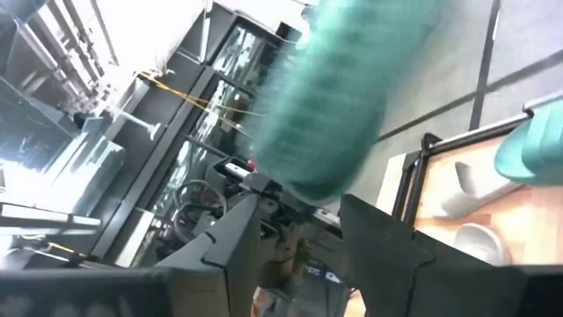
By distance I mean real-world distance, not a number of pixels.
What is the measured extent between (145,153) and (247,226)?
468.2 cm

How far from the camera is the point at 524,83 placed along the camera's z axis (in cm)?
169.5

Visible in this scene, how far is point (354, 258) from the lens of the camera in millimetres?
92

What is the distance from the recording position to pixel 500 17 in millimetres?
2172

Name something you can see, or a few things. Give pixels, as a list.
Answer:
- blurred slide [342, 88]

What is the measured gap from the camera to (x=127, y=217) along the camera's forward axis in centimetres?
414.8

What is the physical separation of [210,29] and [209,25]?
5.7 cm

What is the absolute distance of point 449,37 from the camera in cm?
272.0

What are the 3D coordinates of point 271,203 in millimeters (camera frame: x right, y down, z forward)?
(-9, 51, 307)

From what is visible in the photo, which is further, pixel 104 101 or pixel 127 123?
pixel 127 123

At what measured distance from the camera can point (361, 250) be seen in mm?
87

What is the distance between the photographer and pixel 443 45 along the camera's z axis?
2.74 meters

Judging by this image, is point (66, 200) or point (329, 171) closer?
point (329, 171)

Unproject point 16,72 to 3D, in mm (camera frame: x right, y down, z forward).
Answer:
(-1995, -631, 2146)

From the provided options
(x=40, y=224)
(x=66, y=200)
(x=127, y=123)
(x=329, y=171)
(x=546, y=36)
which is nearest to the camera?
(x=329, y=171)

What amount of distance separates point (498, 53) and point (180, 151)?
3.94 meters

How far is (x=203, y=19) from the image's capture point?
452.2 centimetres

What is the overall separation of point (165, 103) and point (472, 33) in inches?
155.48
